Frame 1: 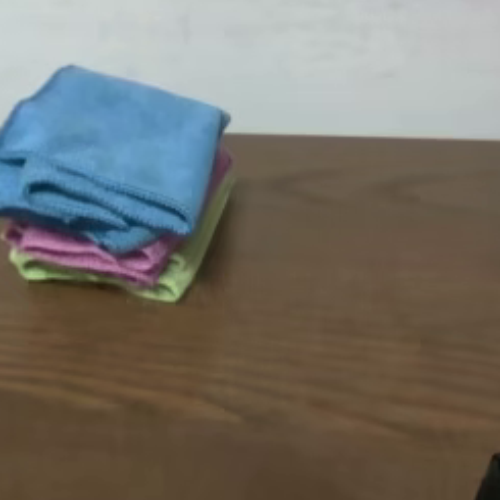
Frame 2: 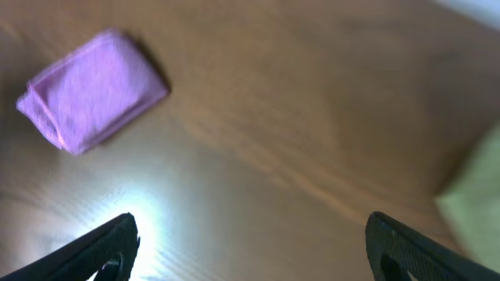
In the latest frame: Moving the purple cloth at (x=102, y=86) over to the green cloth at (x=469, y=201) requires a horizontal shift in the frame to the right.
